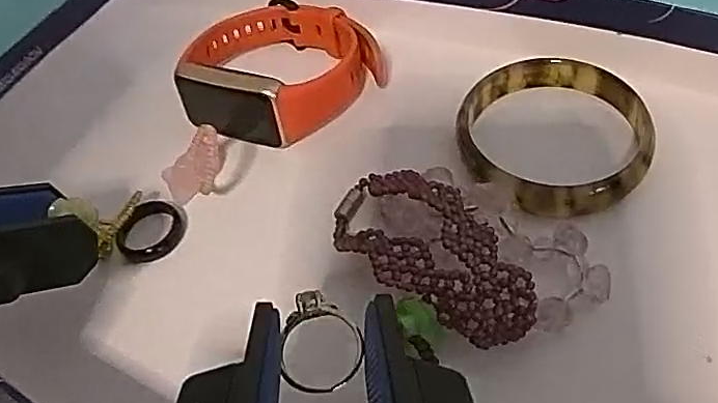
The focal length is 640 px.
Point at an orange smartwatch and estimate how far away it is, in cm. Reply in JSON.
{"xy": [259, 109], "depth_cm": 19.9}
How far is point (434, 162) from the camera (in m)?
0.191
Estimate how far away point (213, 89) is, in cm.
20.4
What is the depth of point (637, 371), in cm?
13.2
